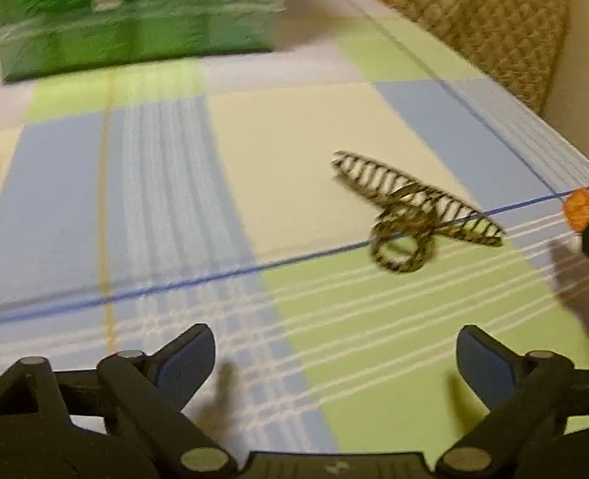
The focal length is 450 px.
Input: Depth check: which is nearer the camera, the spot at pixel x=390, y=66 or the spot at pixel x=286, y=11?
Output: spot at pixel x=390, y=66
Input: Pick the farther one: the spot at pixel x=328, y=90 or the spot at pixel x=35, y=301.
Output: spot at pixel x=328, y=90
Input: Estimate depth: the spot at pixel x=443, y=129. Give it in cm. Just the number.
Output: 33.4
